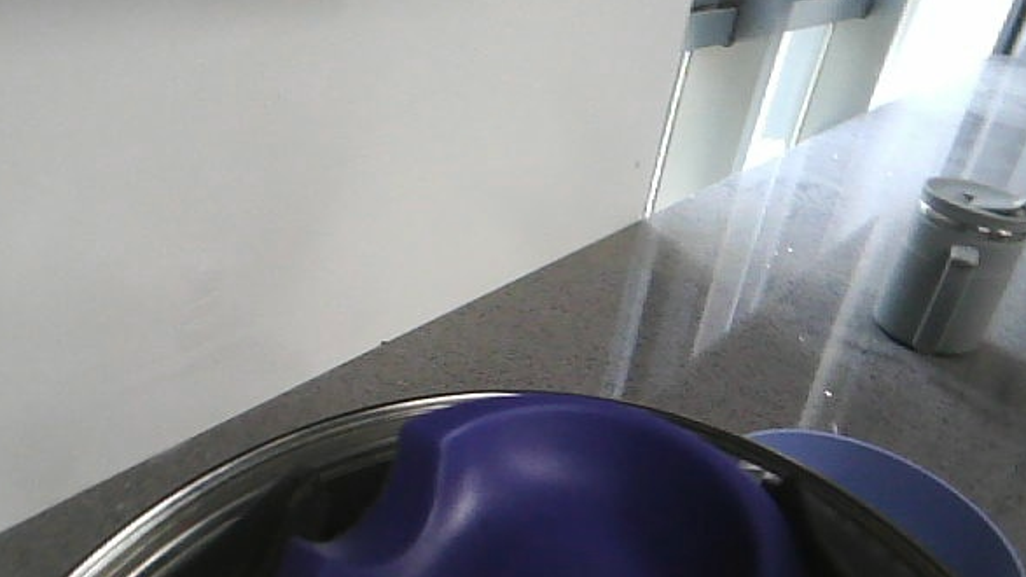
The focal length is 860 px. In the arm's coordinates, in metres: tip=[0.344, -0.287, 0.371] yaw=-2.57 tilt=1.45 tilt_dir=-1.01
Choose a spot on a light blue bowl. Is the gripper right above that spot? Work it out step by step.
Light blue bowl: at (890, 483)
Where the gripper would land: (541, 535)
Error right in the image ≈ 0.215 m
Error up in the image ≈ 0.272 m
Image right, in the arm's axes = (cos(yaw), sin(yaw)) = (cos(-2.57), sin(-2.57)) = (-0.841, -0.541)
Image up, in the arm's axes = (-sin(yaw), cos(yaw)) = (0.541, -0.841)
Move = error right × image right + error up × image up = 0.215 × (-0.841, -0.541) + 0.272 × (0.541, -0.841) = (-0.034, -0.345) m
Target = tip + move = (0.344, -0.287) + (-0.034, -0.345) = (0.310, -0.632) m
Distance to move = √((-0.034)² + (-0.345)²) = 0.347 m
Lined up (within 0.02 m)? 0.347 ≥ 0.02, so no
